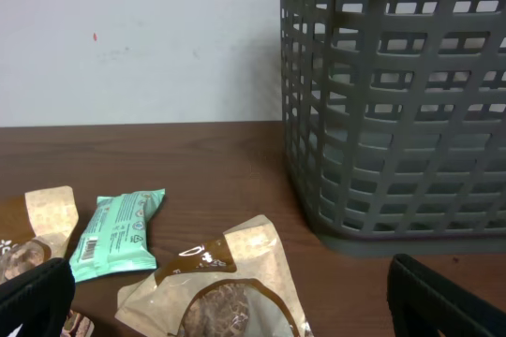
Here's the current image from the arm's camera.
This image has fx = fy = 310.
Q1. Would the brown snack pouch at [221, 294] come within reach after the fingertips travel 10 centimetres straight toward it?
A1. No.

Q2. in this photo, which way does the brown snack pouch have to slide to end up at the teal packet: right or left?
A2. left

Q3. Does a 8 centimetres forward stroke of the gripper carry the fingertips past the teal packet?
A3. No.

